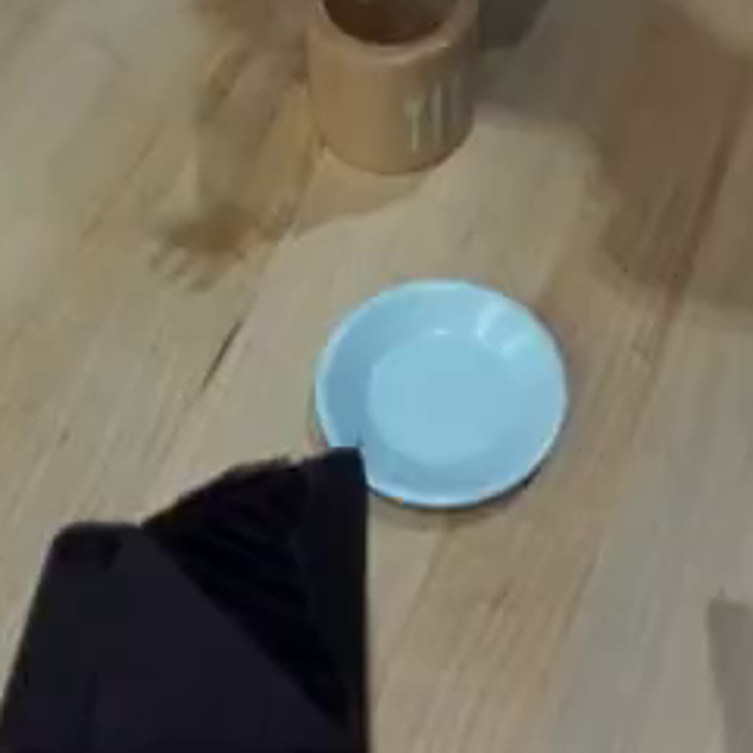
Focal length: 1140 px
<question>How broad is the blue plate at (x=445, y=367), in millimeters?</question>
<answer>About 78 millimeters</answer>
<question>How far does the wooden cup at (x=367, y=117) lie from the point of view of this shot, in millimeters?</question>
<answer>About 384 millimeters</answer>
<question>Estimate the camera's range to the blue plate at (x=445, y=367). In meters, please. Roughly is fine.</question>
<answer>About 0.37 meters</answer>
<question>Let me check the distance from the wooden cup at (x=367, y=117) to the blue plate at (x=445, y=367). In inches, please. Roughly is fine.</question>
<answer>About 4 inches</answer>
